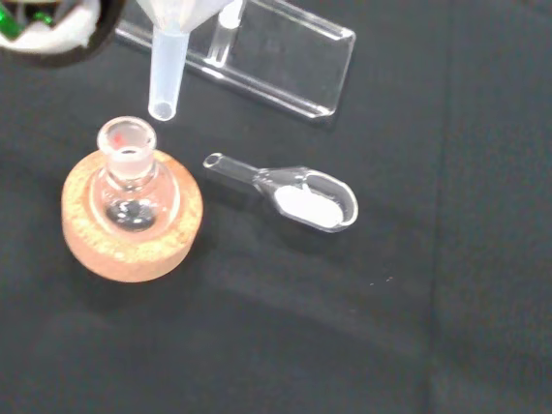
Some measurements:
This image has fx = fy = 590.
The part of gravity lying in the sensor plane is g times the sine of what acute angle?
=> 35 deg
